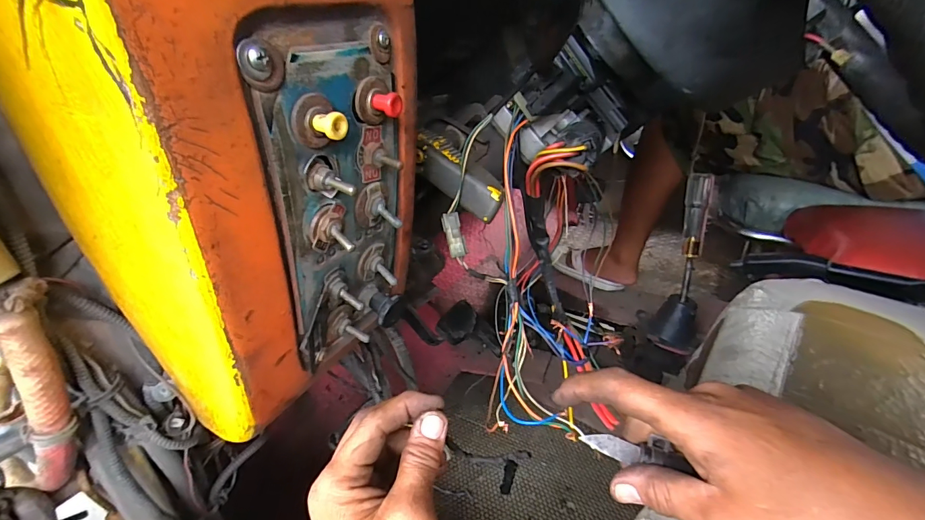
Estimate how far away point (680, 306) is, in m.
0.715
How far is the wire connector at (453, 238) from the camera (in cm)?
31.6
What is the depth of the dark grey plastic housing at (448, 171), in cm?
32.8
